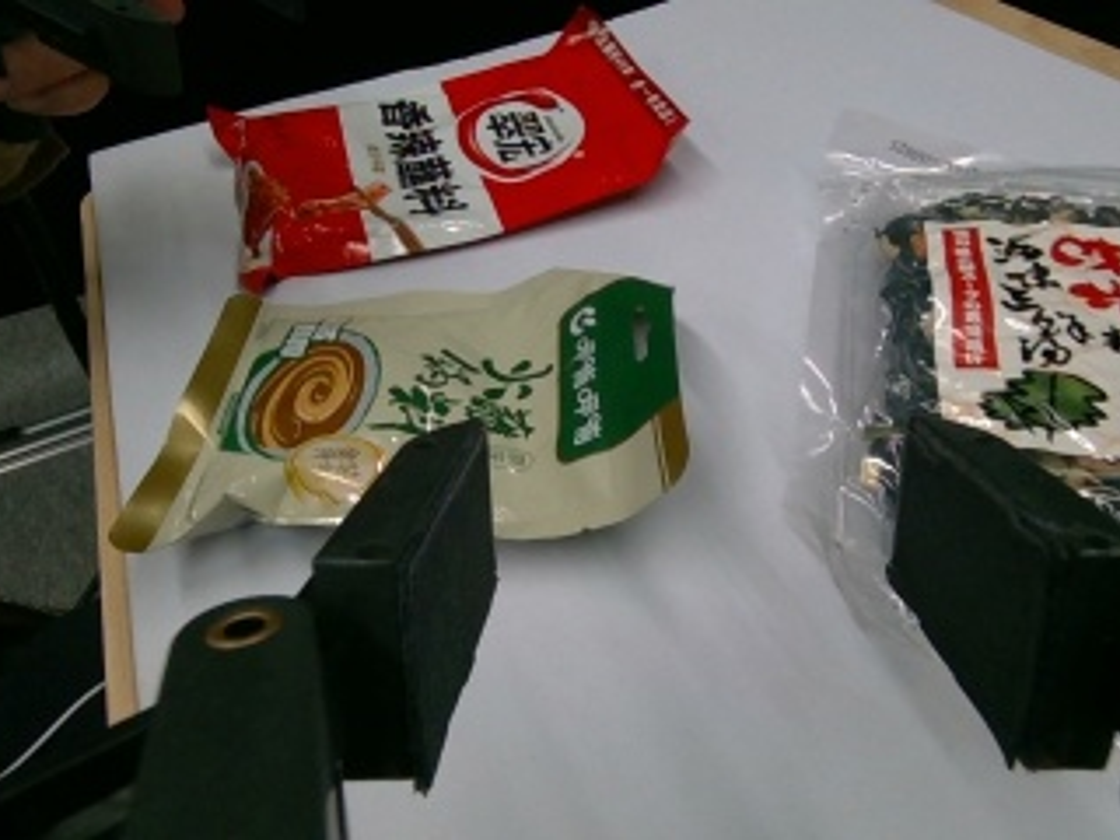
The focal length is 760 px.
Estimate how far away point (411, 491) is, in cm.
7.9
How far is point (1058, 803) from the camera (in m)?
0.175
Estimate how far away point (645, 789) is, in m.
0.182
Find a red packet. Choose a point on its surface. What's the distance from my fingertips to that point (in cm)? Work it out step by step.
Where the fingertips would meet: pixel (692, 464), depth ≈ 11.2 cm
Red packet: pixel (390, 180), depth ≈ 36.2 cm
Ahead = object depth − fingertip depth = 36.2 − 11.2 = 25.0 cm
Right of the fingertips ≈ -12.4 cm
Down from the fingertips ≈ -12.1 cm
Distance = √(ahead² + right² + down²) = √(25.0² + (-12.4)² + (-12.1)²) = 30.4 cm
